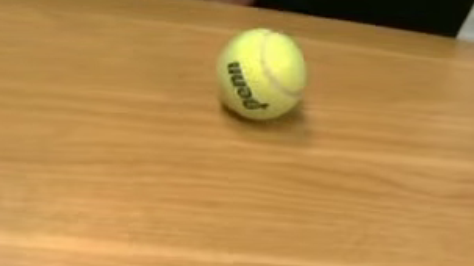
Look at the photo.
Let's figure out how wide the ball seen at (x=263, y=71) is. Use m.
Around 0.061 m across.
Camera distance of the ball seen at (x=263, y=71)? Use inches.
16.2 in.
